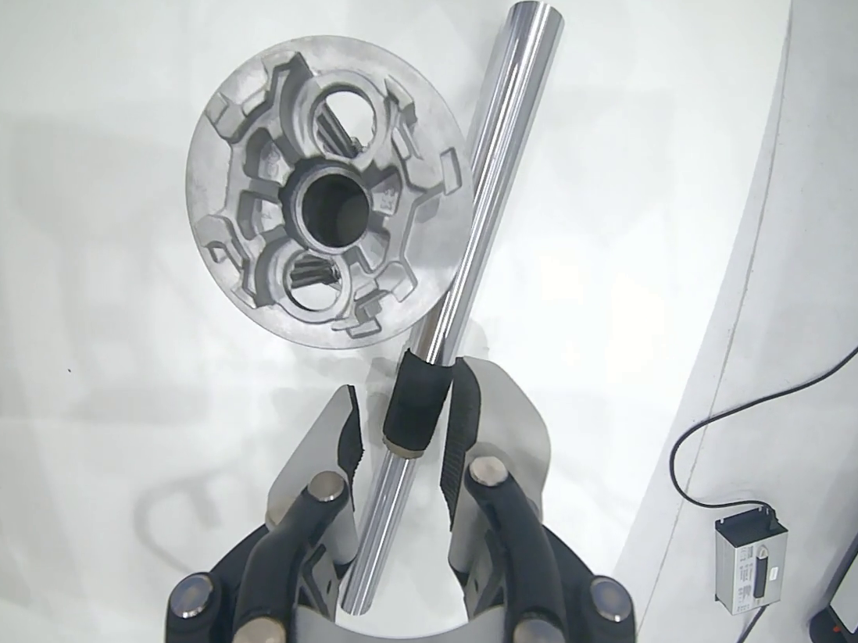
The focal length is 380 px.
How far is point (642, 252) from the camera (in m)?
0.134
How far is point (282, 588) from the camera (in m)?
0.067
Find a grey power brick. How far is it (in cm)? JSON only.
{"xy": [748, 555], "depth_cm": 80.9}
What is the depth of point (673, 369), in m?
0.149
